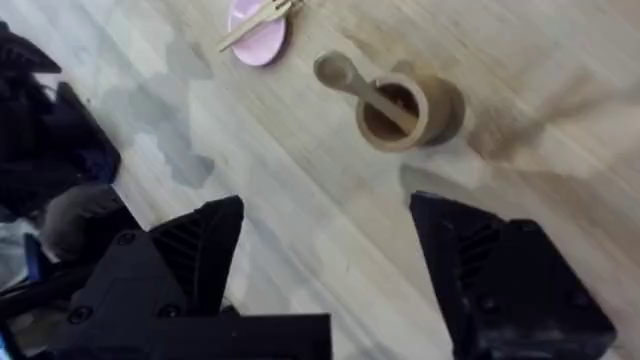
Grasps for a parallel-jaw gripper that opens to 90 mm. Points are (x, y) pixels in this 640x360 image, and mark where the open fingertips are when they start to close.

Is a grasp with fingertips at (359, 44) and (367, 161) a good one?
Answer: Yes

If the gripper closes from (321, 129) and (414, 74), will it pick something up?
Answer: No

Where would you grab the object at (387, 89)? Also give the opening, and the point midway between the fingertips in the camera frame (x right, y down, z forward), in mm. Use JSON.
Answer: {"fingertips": [[354, 129], [460, 108]], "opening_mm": 87, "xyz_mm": [61, -43, 286]}

